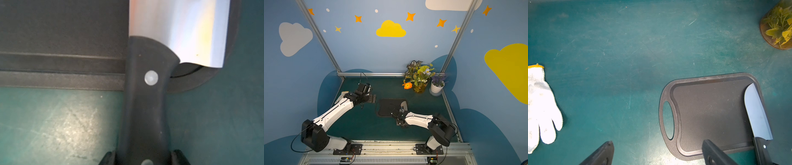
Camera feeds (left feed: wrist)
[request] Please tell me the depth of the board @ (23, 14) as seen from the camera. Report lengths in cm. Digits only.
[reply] 9.5
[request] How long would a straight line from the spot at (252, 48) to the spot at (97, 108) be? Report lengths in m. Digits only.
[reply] 0.117
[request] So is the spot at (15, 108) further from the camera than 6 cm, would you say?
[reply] yes
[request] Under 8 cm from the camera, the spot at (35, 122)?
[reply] no
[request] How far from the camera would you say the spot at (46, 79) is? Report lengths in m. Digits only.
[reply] 0.099
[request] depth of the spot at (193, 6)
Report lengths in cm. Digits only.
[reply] 8.2
